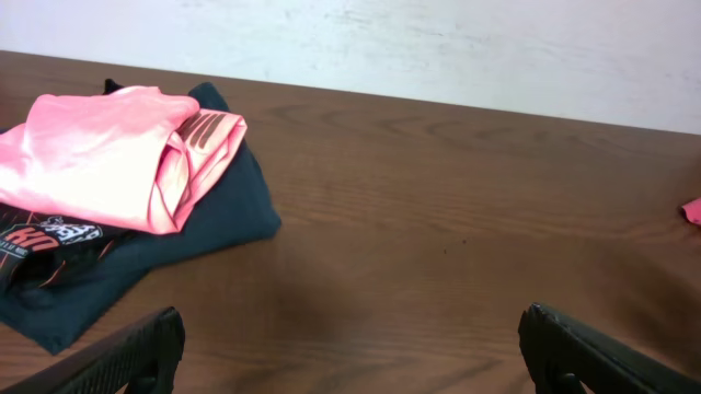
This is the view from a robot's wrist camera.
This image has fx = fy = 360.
**Tell me the distance between the surface at <451, 370> and the surface at <147, 335>. (Unit: m) Return JSON.**
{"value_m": 0.371}

**Is the distance from the camera to the surface at <342, 300> smaller than the distance from the camera to the surface at <147, 335>? Return JSON.**
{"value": false}

**closer one? the surface at <357, 106> / the surface at <285, 148>
Return JSON.**
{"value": "surface at <285, 148>"}

**the surface at <368, 246> vs the surface at <451, 370>, which is further away
Return JSON.**
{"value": "surface at <368, 246>"}

**Say how far the surface at <292, 164> is from the surface at <357, 106>. (Unit: m) Return JSON.**
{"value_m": 0.213}

**How much distance separates the camera from the surface at <292, 164>? (Unit: m) Return JSON.**
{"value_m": 0.552}

